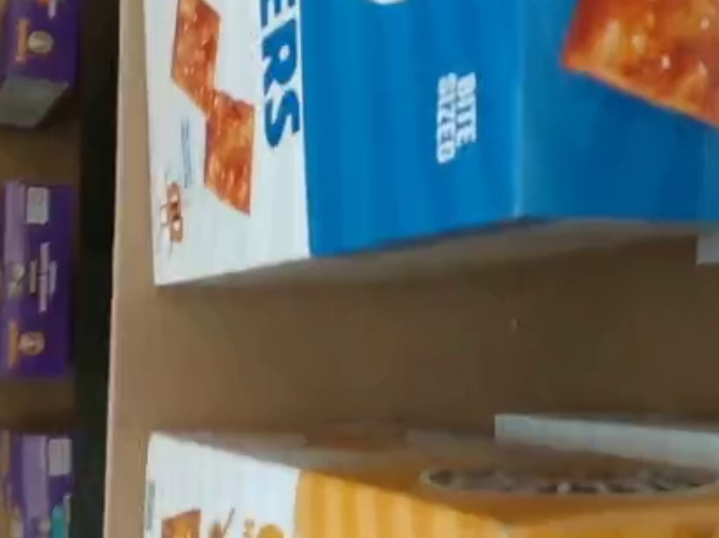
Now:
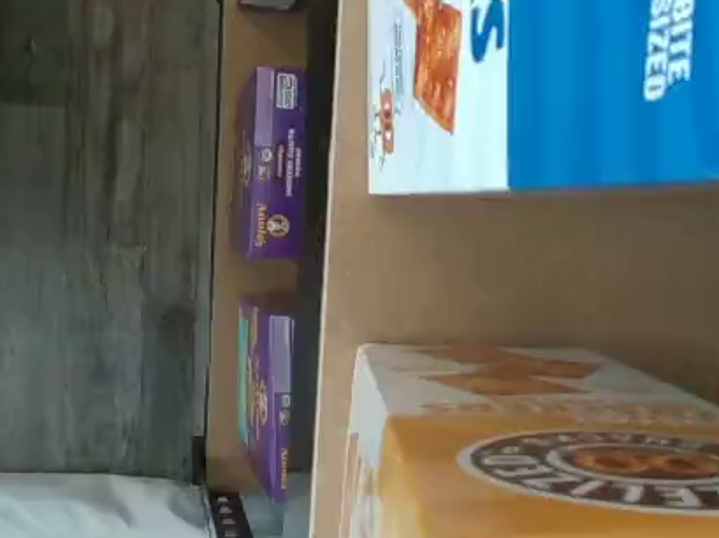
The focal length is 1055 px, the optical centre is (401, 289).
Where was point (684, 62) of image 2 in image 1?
[470, 128]
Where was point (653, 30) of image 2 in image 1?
[441, 106]
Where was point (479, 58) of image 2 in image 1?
[274, 144]
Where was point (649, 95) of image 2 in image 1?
[441, 158]
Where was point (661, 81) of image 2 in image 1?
[451, 145]
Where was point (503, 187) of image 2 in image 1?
[304, 254]
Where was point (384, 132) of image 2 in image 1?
[171, 223]
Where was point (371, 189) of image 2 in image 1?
[158, 279]
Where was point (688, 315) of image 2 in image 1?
[456, 390]
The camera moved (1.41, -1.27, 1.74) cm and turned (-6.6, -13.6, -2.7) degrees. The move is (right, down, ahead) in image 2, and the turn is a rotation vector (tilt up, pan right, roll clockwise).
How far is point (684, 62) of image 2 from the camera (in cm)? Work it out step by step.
Match in image 1: (470, 128)
Lens distortion: small
With the camera's turn undone = (470, 128) rotated by (6.6, 13.6, 2.7) degrees = (747, -1)
Parallax in x = 747 − 684 = 63 px
Pixels from centre = 747 − 401 = 346 px
Depth = (focal length × move right − pixels from centre × move ahead) / parallax = (1055 × 1.41 − 346 × 1.74) / 63 = (1487.55 − 602.04) / 63 = 885.51 / 63 = 14.1 cm
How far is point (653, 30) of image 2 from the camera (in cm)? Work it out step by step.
Match in image 1: (441, 106)
Lens distortion: small
With the camera's turn undone = (441, 106) rotated by (6.6, 13.6, 2.7) degrees = (716, -24)
Parallax in x = 716 − 653 = 63 px
Pixels from centre = 716 − 401 = 315 px
Depth = (focal length × move right − pixels from centre × move ahead) / parallax = (1055 × 1.41 − 315 × 1.74) / 63 = (1487.55 − 548.1) / 63 = 939.45 / 63 = 14.9 cm
